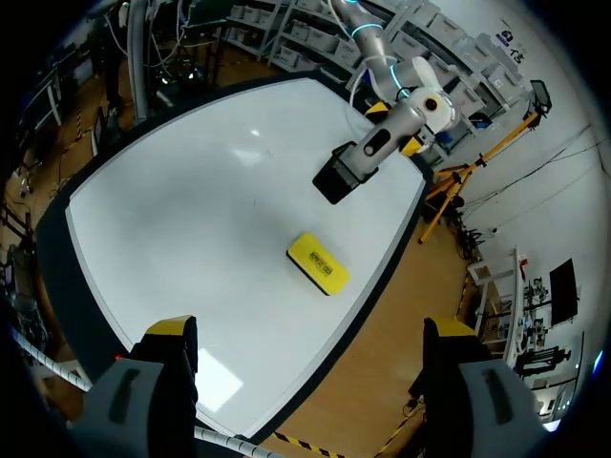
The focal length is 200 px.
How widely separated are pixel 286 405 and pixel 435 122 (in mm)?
539

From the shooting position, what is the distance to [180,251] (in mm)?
272

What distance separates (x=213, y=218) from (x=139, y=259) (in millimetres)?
150

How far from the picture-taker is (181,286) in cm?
25.4

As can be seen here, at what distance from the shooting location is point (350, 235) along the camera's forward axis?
0.401m

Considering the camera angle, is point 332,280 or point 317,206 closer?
point 332,280

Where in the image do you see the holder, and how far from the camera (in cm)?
[334,180], 37.0 cm

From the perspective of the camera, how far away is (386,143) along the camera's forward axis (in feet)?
0.855

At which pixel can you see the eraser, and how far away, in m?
[320,264], 0.324 m

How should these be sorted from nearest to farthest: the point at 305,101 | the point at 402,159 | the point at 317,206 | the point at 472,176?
1. the point at 317,206
2. the point at 305,101
3. the point at 402,159
4. the point at 472,176

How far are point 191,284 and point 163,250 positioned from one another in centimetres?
7.4

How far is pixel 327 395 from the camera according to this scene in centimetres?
92.8

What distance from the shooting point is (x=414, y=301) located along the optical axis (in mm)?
1408

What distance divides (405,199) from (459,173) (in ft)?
4.703

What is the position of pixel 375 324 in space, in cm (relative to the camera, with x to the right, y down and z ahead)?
(44.2, 61.9, 121.4)

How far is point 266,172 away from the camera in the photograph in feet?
1.256

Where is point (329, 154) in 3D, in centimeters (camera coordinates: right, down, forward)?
(4.8, -19.7, 47.0)

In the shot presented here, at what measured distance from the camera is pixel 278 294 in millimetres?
308

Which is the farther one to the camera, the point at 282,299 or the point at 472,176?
the point at 472,176
